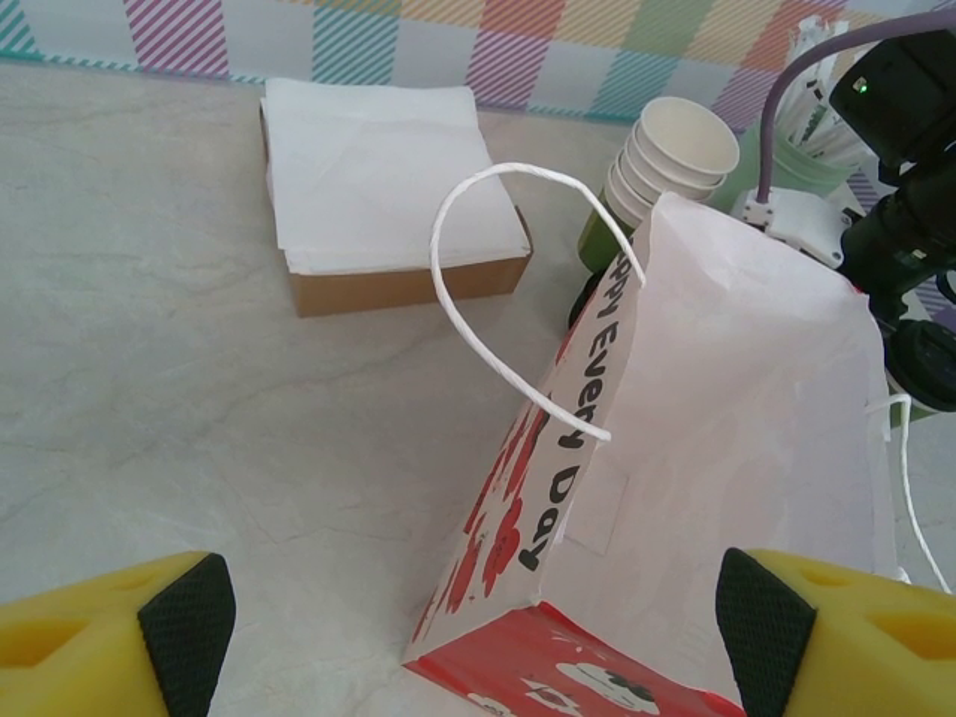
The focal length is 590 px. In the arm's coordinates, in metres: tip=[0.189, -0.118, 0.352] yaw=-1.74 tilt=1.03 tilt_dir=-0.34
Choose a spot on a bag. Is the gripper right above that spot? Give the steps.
Bag: at (728, 374)
Where the gripper would land: (329, 687)
Gap right in the picture ≈ 0.200 m
Gap up in the picture ≈ 0.154 m
Picture right, in the arm's axes = (cos(yaw), sin(yaw)) = (cos(-1.74), sin(-1.74)) = (-0.168, -0.986)
Picture up, in the arm's axes = (-sin(yaw), cos(yaw)) = (0.986, -0.168)
Move = gap right × picture right + gap up × picture up = 0.200 × (-0.168, -0.986) + 0.154 × (0.986, -0.168) = (0.118, -0.223) m
Target = tip + move = (0.189, -0.118) + (0.118, -0.223) = (0.307, -0.341) m
Length of the move = √(0.118² + (-0.223)²) = 0.252 m
Lined up (within 0.02 m)? 0.252 ≥ 0.02, so no
